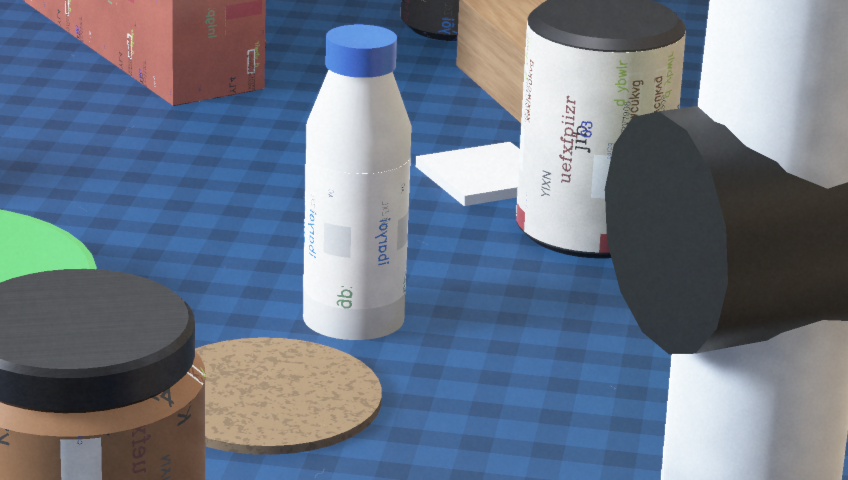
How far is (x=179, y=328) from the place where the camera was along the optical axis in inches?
29.85

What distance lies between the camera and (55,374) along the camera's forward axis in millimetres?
730

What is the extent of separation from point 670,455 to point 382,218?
0.279 meters

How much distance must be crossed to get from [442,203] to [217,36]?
18.3 centimetres

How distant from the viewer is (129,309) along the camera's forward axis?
0.769 metres

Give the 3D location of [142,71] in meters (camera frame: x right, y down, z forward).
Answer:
(-0.154, -0.092, 1.344)

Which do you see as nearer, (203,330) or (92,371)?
(92,371)

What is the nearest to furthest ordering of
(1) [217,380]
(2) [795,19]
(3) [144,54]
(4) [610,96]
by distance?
(2) [795,19], (1) [217,380], (4) [610,96], (3) [144,54]

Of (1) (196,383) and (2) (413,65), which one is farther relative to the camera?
(2) (413,65)

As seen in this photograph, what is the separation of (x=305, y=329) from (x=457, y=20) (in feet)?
1.258

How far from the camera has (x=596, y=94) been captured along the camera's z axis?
44.25 inches

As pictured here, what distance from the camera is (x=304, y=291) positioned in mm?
1084

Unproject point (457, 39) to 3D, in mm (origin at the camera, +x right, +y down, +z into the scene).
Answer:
(20, -117, 1430)

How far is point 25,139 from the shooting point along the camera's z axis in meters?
1.271

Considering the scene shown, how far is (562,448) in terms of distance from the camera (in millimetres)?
993

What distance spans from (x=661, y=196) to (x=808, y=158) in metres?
0.049

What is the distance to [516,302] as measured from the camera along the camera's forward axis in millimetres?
1115

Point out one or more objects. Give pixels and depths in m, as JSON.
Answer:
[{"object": "can", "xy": [587, 109], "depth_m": 1.128}, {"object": "coaster", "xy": [284, 395], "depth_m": 1.017}]
